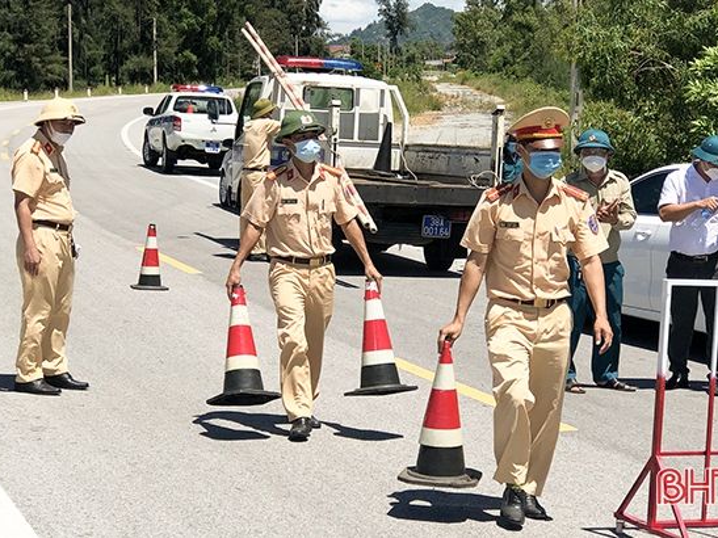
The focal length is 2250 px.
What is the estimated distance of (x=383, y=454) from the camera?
12654 millimetres

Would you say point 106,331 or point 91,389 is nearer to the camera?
point 91,389

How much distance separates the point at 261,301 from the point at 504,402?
1215cm

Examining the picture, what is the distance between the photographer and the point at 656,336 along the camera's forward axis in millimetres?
20548

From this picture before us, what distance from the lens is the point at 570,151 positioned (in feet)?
123

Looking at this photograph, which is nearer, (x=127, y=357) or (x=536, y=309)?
(x=536, y=309)

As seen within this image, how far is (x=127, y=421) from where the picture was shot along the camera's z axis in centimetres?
1369

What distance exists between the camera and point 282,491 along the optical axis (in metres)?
11.2

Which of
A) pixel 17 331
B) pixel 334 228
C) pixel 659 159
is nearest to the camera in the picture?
pixel 17 331

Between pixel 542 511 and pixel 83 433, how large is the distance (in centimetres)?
355

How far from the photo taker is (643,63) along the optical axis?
3248 centimetres

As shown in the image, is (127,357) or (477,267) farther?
(127,357)

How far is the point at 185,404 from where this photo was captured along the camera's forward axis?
14.6 meters

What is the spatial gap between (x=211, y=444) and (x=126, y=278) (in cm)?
1150

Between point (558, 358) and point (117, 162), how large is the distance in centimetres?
4649

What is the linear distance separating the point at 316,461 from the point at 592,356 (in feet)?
16.7

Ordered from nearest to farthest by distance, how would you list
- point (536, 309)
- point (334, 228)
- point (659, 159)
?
point (536, 309), point (334, 228), point (659, 159)

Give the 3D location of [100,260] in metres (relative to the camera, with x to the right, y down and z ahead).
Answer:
(-3.07, -0.10, 26.73)

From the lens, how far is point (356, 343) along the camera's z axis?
18.8 metres

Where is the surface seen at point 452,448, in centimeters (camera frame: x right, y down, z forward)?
(47, 89, 1124)

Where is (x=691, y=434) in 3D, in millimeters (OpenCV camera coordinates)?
(2066, 1033, 13989)

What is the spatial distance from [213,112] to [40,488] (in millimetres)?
39996

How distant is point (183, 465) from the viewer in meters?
12.0
